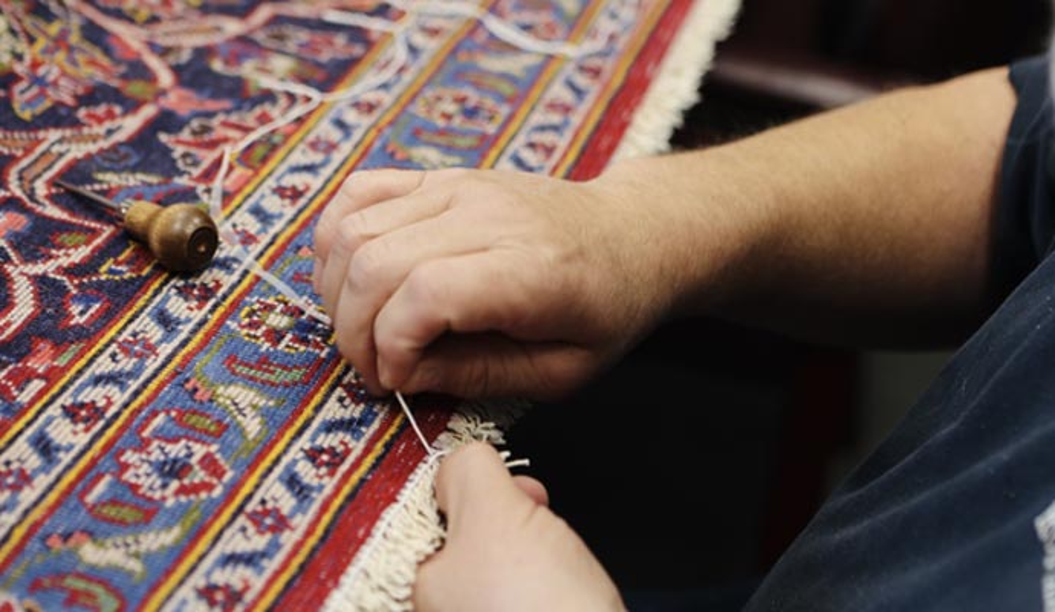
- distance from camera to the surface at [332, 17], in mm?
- The depth is 1082 millimeters.
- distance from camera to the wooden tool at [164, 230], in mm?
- The depth is 812 millimeters.
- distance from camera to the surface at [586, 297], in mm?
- The depth is 768 millimeters.
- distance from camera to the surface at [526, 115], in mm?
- The depth is 1006 millimeters.
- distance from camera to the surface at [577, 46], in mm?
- The depth is 1088 millimeters.
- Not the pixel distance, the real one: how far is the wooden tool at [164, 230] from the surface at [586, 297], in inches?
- Looks like 8 inches.
